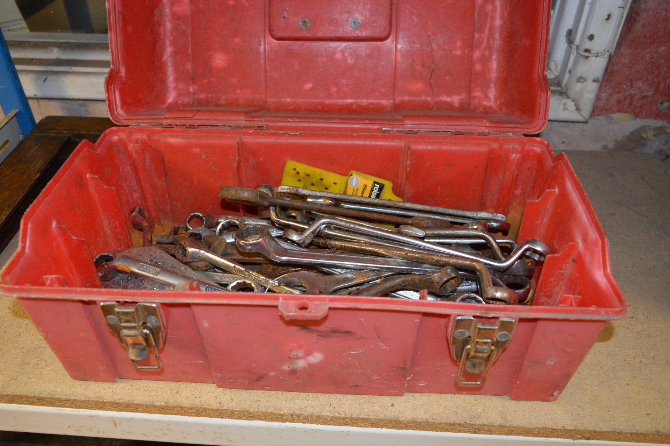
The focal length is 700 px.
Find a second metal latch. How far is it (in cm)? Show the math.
Location: (136, 329)
Edges: (114, 302), (162, 365)
Apparent span = √((162 − 114)² + (365 − 302)²) = 79 px
Physical span ≈ 6.2 cm
Distance from the camera = focal length × physical span ÷ apparent span = 700 × 6.2 ÷ 79 = 54.9 cm
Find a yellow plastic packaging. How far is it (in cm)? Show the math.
Location: (336, 181)
Edges: (284, 173), (401, 200)
Apparent span = √((401 − 284)² + (200 − 173)²) = 120 px
Physical span ≈ 12.7 cm
Distance from the camera = focal length × physical span ÷ apparent span = 700 × 12.7 ÷ 120 = 74.1 cm
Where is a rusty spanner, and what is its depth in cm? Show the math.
Location: (291, 204)
Edges: (218, 192), (447, 226)
Apparent span = √((447 − 218)² + (226 − 192)²) = 232 px
Physical span ≈ 23.2 cm
Distance from the camera = focal length × physical span ÷ apparent span = 700 × 23.2 ÷ 232 = 70.0 cm
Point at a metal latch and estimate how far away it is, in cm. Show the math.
Location: (479, 345)
Edges: (456, 383), (500, 318)
Apparent span = √((500 − 456)² + (383 − 318)²) = 78 px
Physical span ≈ 6.1 cm
Distance from the camera = focal length × physical span ÷ apparent span = 700 × 6.1 ÷ 78 = 54.7 cm
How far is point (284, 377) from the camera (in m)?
0.591
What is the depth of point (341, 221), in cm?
68.6
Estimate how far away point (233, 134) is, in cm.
72.3
